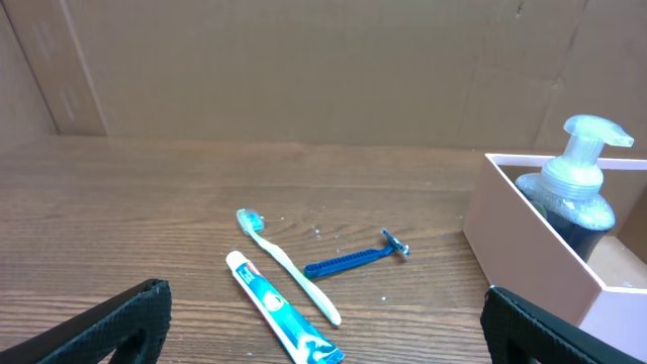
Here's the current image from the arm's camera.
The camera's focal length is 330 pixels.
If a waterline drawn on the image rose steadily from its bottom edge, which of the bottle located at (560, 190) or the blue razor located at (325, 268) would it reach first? The blue razor
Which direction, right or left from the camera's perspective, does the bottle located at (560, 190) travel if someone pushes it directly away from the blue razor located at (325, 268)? Right
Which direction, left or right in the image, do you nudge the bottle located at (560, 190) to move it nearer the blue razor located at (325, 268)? Left
